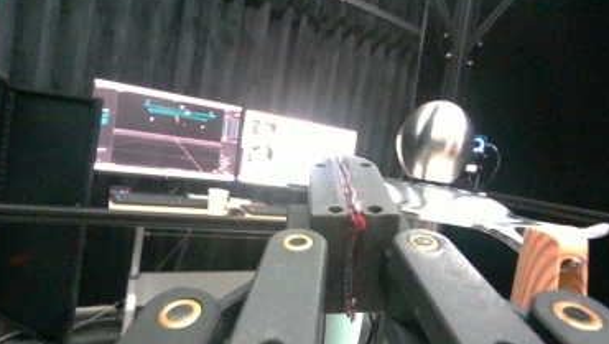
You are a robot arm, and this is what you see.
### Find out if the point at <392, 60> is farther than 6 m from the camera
no

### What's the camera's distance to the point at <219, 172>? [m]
~1.624 m

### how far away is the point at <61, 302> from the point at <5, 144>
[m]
~0.746 m

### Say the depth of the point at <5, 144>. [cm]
~156.9 cm

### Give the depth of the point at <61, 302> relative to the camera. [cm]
~141.7 cm

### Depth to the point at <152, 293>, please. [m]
~1.566 m

